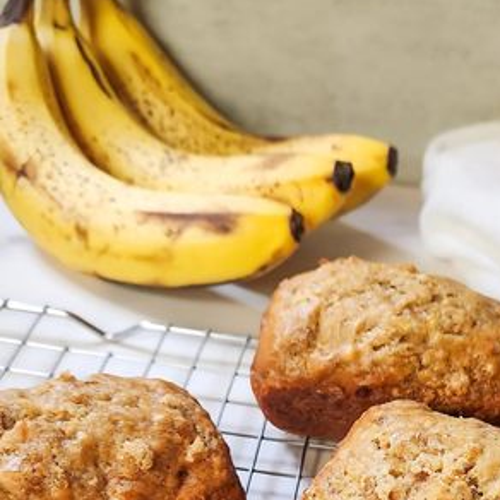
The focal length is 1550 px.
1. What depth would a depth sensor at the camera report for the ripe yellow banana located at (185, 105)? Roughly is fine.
I'd say 60 centimeters.
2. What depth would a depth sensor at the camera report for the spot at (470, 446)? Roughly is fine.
I'd say 44 centimeters.
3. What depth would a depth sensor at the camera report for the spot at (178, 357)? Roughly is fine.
I'd say 53 centimeters.
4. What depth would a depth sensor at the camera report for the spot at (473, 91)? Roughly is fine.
I'd say 60 centimeters.
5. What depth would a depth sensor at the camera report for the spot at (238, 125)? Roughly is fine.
I'd say 62 centimeters.
